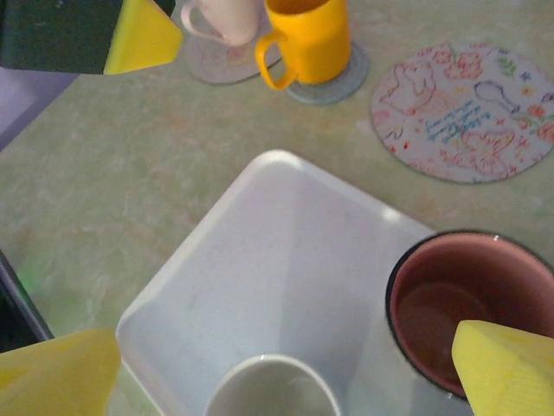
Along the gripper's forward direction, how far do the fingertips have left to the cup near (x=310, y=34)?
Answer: 308 millimeters or so.
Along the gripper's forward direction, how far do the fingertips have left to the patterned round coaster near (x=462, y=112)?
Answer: 286 millimeters or so.
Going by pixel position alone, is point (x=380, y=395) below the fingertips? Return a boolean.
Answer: True.
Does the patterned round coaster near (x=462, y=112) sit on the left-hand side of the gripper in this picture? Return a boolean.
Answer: False
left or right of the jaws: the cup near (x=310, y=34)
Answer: Right, as far as I can tell.
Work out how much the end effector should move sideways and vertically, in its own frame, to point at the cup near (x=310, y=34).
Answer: You'd move 29 millimeters to the right and 90 millimeters up.
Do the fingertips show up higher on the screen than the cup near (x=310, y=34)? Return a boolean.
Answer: False.
